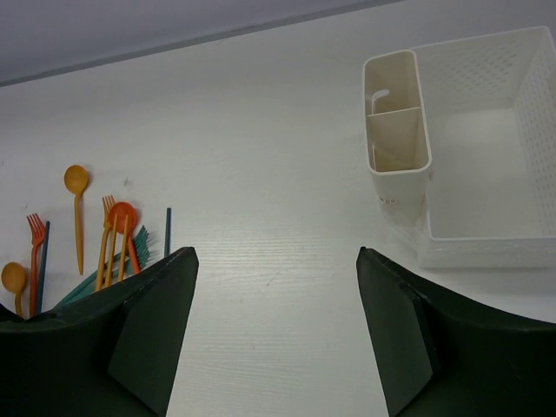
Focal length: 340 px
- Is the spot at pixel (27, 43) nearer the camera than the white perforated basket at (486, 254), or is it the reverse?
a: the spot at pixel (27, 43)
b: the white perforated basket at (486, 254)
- b
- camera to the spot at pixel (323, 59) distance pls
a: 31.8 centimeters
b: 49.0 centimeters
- b
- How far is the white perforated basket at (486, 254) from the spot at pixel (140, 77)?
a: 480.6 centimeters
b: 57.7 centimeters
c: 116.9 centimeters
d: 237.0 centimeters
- b
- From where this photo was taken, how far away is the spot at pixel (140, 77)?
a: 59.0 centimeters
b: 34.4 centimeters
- a
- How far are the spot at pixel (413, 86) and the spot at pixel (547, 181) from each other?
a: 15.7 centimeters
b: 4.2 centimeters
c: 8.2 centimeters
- a
